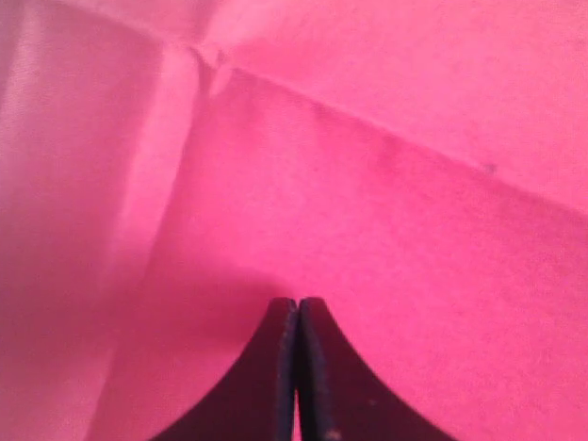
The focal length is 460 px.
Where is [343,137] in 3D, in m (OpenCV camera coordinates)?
(0.013, -0.022, 0.122)

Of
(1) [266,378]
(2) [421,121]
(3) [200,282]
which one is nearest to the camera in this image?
(1) [266,378]

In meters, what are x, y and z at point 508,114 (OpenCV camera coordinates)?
(0.053, -0.026, 0.114)

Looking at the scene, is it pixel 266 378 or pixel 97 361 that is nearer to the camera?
pixel 266 378

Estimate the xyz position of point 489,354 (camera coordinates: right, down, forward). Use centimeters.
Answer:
(5.1, 3.5, 12.4)

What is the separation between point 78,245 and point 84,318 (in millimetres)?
24

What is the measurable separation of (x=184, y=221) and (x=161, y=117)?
31 mm

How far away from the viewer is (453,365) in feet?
0.415

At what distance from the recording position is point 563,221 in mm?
116

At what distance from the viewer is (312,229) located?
5.06 inches

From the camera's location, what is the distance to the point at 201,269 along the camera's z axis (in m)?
0.137

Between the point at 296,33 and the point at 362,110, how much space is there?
27 mm

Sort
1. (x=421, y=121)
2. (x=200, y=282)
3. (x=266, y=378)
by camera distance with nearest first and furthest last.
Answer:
(x=266, y=378) → (x=421, y=121) → (x=200, y=282)

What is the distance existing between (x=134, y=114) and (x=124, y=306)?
58mm

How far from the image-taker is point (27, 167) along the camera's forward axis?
14.2 cm

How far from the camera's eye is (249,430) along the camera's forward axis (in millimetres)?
65

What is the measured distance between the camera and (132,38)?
5.07 inches

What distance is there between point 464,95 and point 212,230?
0.251 feet

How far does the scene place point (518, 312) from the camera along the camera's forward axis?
0.398 feet

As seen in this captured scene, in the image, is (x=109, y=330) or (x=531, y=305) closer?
(x=531, y=305)

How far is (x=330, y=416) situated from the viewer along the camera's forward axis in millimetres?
69
